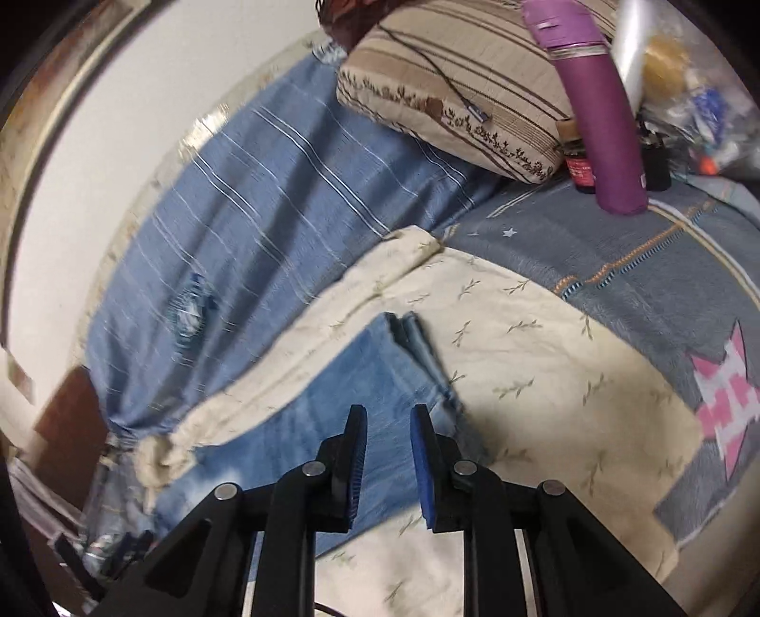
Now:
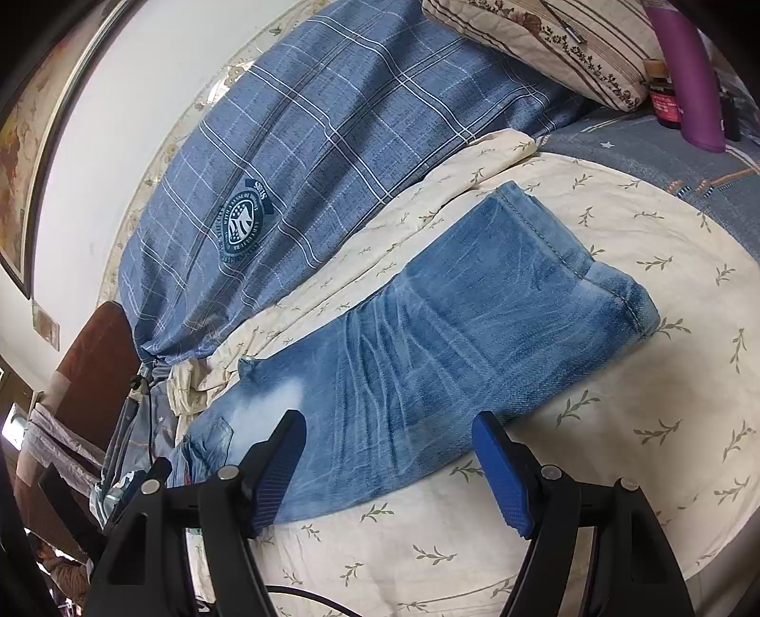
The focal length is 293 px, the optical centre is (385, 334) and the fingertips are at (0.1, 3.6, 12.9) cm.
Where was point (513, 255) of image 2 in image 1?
[379, 387]
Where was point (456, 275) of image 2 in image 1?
[337, 402]
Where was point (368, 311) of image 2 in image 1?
[281, 422]
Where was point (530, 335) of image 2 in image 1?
[373, 469]
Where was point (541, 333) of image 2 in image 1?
[382, 467]
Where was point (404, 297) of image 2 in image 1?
[302, 418]
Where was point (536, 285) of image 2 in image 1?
[394, 416]
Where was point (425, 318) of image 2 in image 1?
[313, 439]
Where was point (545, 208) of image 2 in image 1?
[418, 333]
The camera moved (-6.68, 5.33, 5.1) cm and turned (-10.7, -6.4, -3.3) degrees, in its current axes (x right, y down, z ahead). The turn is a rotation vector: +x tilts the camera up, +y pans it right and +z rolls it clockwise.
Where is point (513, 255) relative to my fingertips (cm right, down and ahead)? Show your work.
Same point in image 1: (379, 387)
Lens distortion: too large to triangulate
Depth by eye ~ 18.2 cm
Right of the camera ~ 8.8 cm
Down from the camera ~ -5.5 cm
From the fingertips = (right, down, depth) - fingertips = (8.8, -5.5, 18.2) - (0.1, 3.6, 12.9) = (8.7, -9.1, 5.3) cm
Between the fingers? no
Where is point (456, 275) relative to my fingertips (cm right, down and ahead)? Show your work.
Same point in image 1: (337, 402)
Lens distortion: small
With the camera's turn undone = (337, 402) rotated by (10.7, 6.4, 3.3) degrees = (369, 344)
Shift in x = 369 - 456 = -87 px
Pixels from centre = 369 - 385 = -16 px
Depth = (focal length * move right - pixels from centre * move ahead) / shift = (293 * (-6.68) - (-16) * 5.1) / (-87) = (-1957.24 - (-81.6)) / (-87) = -1875.64 / (-87) = 21.6 cm
Right of the camera ~ 5.4 cm
Down from the camera ~ -4.6 cm
From the fingertips = (right, down, depth) - fingertips = (5.4, -4.6, 21.6) - (0.1, 3.6, 12.9) = (5.3, -8.2, 8.7) cm
Between the fingers? no
